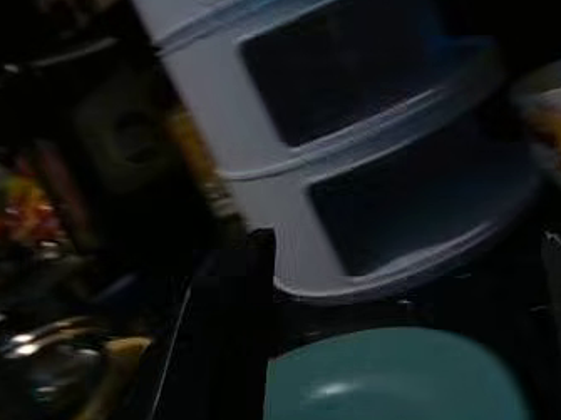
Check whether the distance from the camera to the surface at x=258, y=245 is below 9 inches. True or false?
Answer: True.
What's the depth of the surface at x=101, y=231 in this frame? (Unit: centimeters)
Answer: ~80.1 centimeters.
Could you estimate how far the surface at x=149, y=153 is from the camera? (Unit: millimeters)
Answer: ~823 millimeters.
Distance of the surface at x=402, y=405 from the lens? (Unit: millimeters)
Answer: ~327 millimeters.
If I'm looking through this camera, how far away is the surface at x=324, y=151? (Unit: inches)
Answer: ~16.8 inches.
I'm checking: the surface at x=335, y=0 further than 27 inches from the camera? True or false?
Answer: False.
